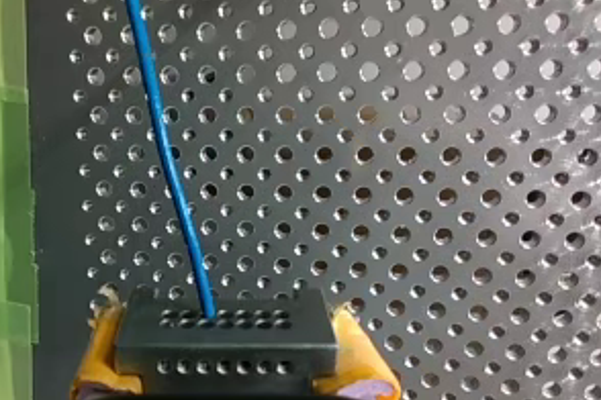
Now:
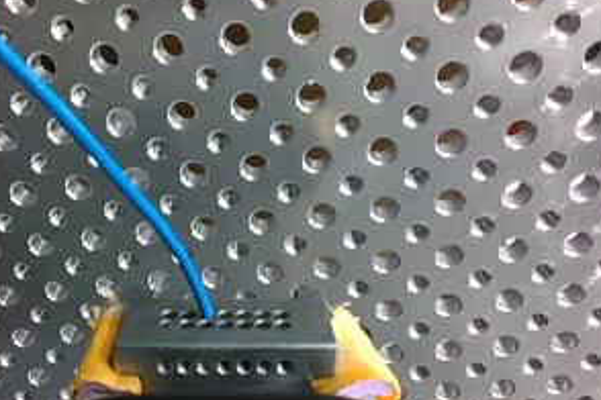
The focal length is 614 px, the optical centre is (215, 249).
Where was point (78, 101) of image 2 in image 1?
[260, 213]
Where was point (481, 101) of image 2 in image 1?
[502, 254]
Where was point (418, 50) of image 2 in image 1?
[467, 219]
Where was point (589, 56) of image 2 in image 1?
[568, 239]
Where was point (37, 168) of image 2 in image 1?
[224, 248]
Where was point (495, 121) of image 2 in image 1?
[510, 267]
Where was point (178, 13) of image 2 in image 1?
[332, 176]
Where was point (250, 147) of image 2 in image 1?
[358, 258]
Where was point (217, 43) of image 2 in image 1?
[351, 196]
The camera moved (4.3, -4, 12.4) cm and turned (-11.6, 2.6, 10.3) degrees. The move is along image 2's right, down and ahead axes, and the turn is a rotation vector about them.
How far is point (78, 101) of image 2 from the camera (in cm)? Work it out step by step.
Match in image 1: (260, 213)
Lens distortion: small
With the camera's turn undone = (260, 213) rotated by (11.6, -2.6, -10.3) degrees = (214, 81)
Parallax in x = 214 − 78 = 136 px
Pixels from centre = 214 − 215 = -1 px
Depth = (focal length × move right − pixels from centre × move ahead) / parallax = (614 × 4.3 − (-1) × 12.4) / 136 = (2640.2 − (-12.4)) / 136 = 2652.6 / 136 = 19.5 cm
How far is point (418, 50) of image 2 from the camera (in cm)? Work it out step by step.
Match in image 1: (467, 219)
Lens distortion: small
With the camera's turn undone = (467, 219) rotated by (11.6, -2.6, -10.3) degrees = (423, 50)
Parallax in x = 423 − 418 = 5 px, too small to triangulate
Estimated depth ≈ 17.9 cm
